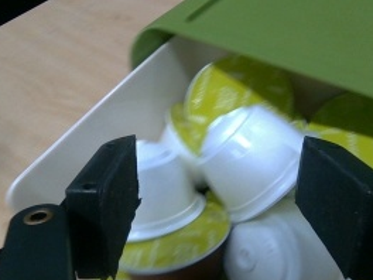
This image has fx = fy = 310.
straight-line distance the white capsule located at [252, 154] to the white drawer-like box located at [93, 122] (centimeters) ... 7.0
the white drawer-like box located at [93, 122] camera depth (centimeters) ... 13.5
gripper opening for the white capsule located at [252, 154] (centimeters) ... 4.2
